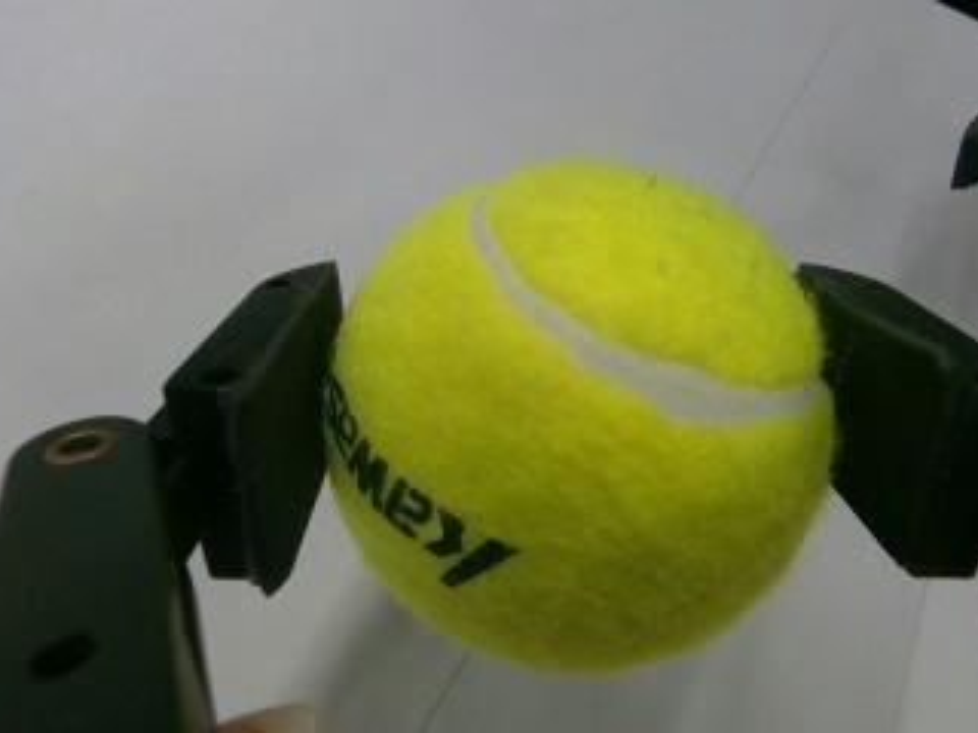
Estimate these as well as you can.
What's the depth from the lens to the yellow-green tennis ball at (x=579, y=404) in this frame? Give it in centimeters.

6.8 cm

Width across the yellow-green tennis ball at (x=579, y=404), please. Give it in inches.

2.5 in

